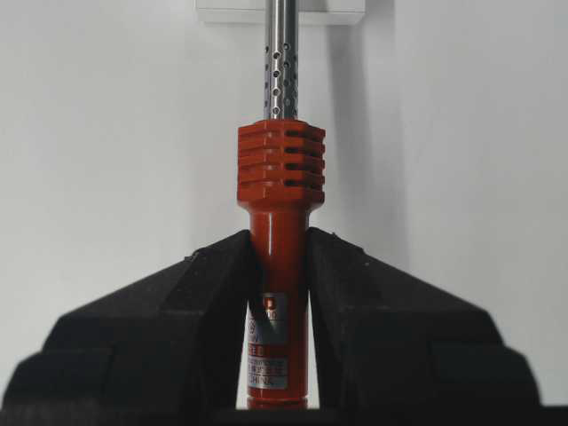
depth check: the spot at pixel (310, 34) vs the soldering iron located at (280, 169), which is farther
the spot at pixel (310, 34)
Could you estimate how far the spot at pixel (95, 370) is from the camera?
2.8 in
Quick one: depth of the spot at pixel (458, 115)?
8.3 in
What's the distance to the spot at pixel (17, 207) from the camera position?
7.9 in
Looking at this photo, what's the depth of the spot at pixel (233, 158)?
8.1 in
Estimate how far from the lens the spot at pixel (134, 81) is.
7.9 in
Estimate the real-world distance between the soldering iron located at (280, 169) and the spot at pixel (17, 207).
4.1 in
